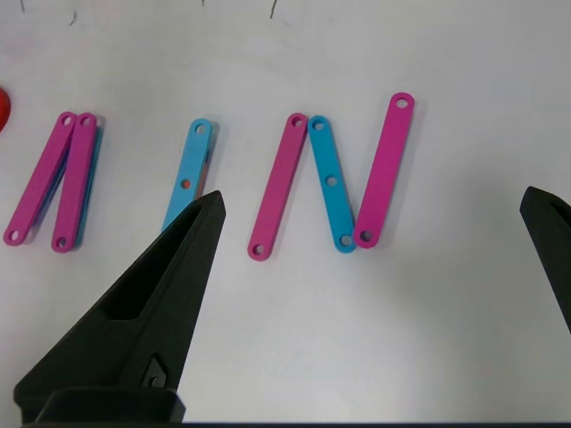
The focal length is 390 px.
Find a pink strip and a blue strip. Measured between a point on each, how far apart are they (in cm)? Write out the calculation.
Pink strip: pixel (294, 135), depth ≈ 32.3 cm
Blue strip: pixel (323, 141), depth ≈ 31.7 cm
Gap in the image plane ≈ 2.5 cm
Depth gap = 32.3 - 31.7 = 0.6 cm
Total distance = sqrt(gap in the image plane^2 + depth gap^2) = sqrt(2.5^2 + 0.6^2) = 2.6 cm
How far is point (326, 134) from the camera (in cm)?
31.8
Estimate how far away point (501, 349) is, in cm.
26.4
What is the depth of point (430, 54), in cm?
33.0
